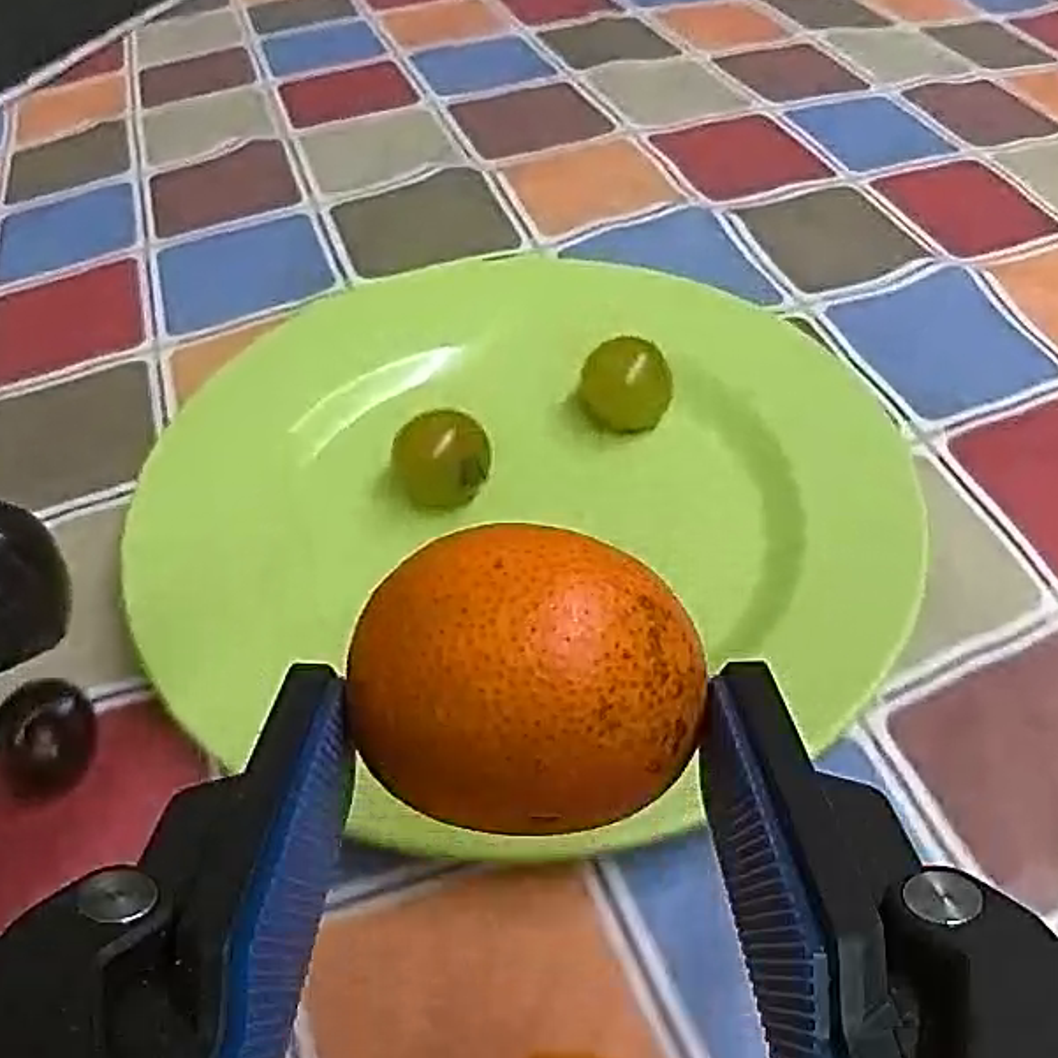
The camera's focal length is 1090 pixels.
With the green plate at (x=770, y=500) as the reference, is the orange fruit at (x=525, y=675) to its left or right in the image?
left

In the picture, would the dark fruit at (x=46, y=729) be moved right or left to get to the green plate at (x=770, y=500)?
right

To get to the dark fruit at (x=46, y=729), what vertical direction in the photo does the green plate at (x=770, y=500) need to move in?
down

